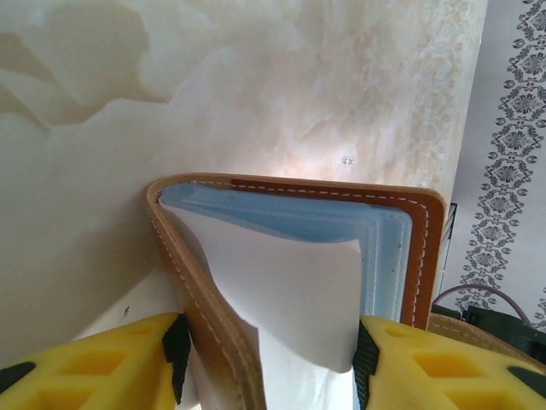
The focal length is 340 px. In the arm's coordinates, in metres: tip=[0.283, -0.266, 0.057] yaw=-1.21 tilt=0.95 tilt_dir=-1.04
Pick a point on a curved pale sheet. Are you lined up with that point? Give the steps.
Curved pale sheet: at (290, 290)
Going straight down, the gripper lands at: (270, 330)
Gap right in the image ≈ -0.001 m
Gap up in the image ≈ 0.015 m
Image right, in the arm's axes = (cos(yaw), sin(yaw)) = (cos(-1.21), sin(-1.21)) = (0.353, -0.936)
Image up, in the arm's axes = (-sin(yaw), cos(yaw)) = (0.936, 0.353)
Move = gap right · image right + gap up · image up = -0.001 · (0.353, -0.936) + 0.015 · (0.936, 0.353) = (0.014, 0.006) m
New position = tip + move = (0.283, -0.266) + (0.014, 0.006) = (0.297, -0.260) m
Length of the move = √(0.014² + 0.006²) = 0.015 m
Lined up (within 0.02 m)? 0.015 < 0.02, so yes
